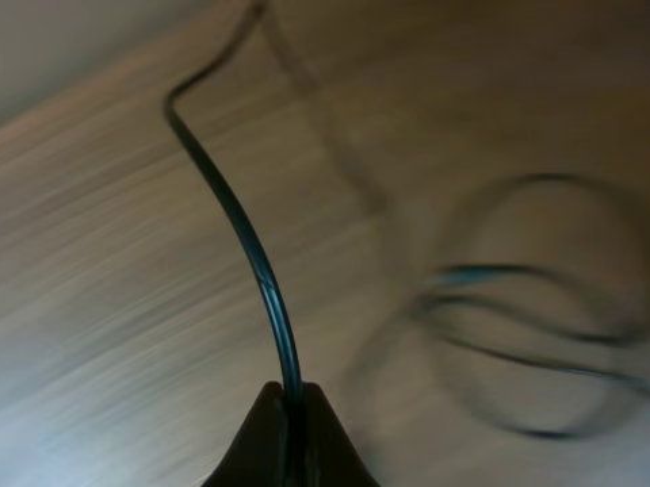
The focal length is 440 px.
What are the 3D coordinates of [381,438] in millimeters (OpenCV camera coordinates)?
(38, 134, 303)

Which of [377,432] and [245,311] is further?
[245,311]

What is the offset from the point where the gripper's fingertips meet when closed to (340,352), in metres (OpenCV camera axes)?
(0.018, 0.044, 0.222)

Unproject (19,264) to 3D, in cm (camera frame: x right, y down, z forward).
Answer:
(-25.2, 1.7, 34.3)

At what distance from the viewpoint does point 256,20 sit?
0.39 meters

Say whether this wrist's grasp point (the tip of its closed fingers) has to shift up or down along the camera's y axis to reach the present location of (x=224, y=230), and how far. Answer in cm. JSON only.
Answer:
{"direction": "up", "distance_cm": 4.5}

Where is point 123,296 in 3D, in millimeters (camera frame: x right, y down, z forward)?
(-158, 42, 333)

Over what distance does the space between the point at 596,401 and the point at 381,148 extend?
23.2 centimetres

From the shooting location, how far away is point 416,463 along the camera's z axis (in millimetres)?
298

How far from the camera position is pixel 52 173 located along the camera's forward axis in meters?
0.36

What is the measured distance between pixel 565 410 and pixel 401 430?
0.11 meters

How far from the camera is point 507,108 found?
0.36 m

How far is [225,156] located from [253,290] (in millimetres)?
115

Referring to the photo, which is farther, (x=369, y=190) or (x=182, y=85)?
(x=182, y=85)

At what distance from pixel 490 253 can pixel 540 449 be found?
134mm

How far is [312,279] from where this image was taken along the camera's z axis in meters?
0.33

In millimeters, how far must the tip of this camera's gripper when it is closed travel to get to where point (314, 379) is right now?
227

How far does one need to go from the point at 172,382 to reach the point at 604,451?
0.30 metres

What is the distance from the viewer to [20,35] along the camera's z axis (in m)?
0.34

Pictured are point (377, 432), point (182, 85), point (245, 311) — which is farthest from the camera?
point (182, 85)

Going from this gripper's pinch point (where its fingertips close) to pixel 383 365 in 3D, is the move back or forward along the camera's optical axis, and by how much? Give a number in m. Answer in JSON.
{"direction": "forward", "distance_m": 0.219}

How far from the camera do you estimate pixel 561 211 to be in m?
0.34

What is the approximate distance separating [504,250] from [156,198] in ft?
0.90

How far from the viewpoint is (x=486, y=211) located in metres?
0.34

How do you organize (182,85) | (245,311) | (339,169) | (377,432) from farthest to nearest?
(182,85) > (339,169) > (245,311) > (377,432)

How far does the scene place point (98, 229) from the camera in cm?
34.7

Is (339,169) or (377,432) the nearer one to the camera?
(377,432)
